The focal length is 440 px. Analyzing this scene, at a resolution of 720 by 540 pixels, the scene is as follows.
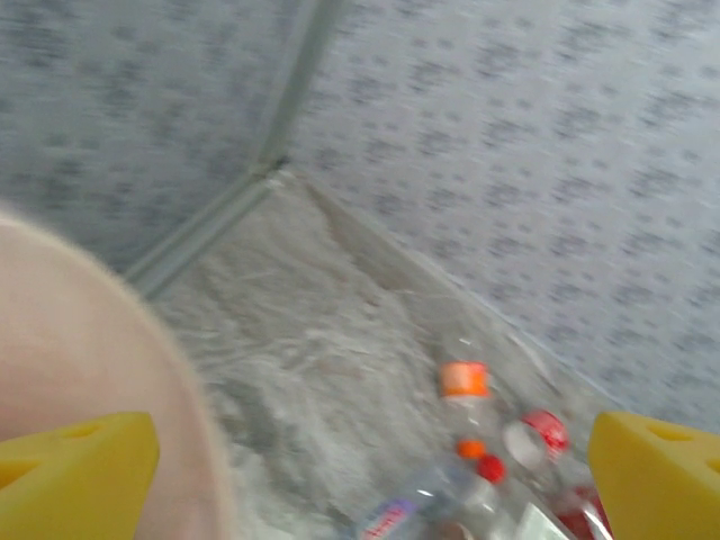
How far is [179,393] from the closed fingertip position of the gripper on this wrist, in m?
0.114

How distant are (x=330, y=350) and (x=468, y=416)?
0.627 ft

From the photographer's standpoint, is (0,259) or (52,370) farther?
(52,370)

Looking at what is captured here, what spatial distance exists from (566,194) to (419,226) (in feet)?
0.713

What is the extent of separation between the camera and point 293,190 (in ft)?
2.172

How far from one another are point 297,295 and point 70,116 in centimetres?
32.4

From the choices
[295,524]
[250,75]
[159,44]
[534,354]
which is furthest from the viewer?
[534,354]

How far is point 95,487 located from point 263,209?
565 millimetres

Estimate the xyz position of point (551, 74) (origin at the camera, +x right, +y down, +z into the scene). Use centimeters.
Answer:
(20.6, -21.7, 48.4)

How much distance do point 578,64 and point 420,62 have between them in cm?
17.8

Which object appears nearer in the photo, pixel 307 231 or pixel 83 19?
pixel 83 19

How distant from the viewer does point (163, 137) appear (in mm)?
418

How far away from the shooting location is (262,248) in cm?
58.3

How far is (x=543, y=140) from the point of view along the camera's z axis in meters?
0.532

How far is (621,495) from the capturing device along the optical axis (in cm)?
8.2

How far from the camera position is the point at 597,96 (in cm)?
47.9

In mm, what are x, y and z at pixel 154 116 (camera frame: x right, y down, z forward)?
(-184, -135, 383)

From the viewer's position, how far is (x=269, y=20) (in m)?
0.454

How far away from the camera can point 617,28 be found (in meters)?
0.435

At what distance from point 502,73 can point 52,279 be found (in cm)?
48.8

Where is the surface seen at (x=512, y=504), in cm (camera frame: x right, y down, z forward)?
(16.3, 26.0, 48.6)

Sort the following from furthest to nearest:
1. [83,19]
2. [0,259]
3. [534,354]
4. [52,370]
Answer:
[534,354] → [83,19] → [52,370] → [0,259]

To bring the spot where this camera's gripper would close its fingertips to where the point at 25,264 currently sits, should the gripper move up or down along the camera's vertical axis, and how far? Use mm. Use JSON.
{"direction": "up", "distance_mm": 37}

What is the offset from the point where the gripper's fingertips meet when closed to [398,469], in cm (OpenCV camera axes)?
(3.7, 19.2, 41.0)

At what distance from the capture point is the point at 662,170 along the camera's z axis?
498 mm

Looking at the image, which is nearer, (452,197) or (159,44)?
(159,44)

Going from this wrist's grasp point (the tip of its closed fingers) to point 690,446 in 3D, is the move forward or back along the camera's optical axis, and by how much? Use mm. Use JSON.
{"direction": "back", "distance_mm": 21}
